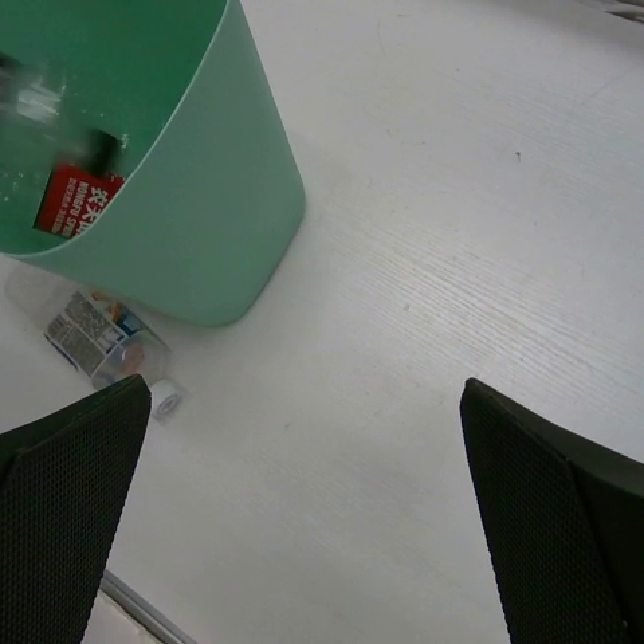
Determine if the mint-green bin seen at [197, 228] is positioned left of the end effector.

yes

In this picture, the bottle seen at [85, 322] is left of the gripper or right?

left

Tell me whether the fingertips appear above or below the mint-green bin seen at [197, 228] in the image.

below

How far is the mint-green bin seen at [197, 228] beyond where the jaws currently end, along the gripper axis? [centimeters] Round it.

18 cm

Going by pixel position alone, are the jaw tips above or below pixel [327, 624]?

above

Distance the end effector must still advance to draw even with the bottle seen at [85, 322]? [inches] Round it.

8 in

